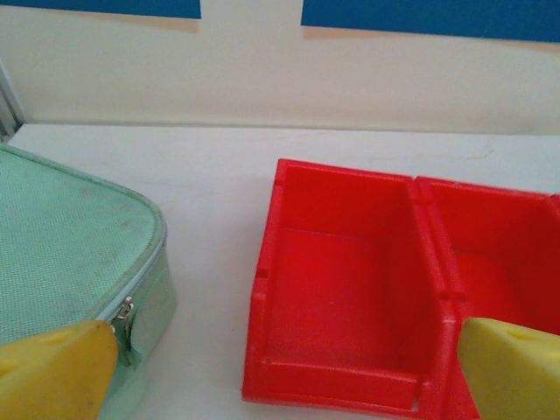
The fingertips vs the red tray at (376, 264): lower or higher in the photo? lower
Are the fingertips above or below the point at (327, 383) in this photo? above
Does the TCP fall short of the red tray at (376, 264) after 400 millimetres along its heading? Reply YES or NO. NO
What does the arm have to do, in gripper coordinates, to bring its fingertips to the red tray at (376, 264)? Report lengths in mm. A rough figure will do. right: 87, then down: 114, then forward: 199
